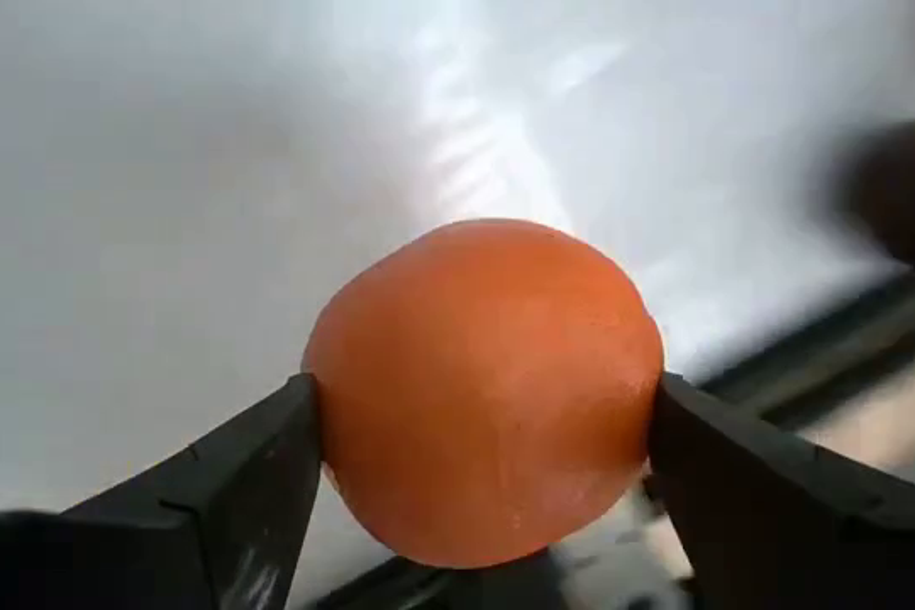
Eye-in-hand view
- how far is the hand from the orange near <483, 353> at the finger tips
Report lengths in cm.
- Roughly 2.7 centimeters.
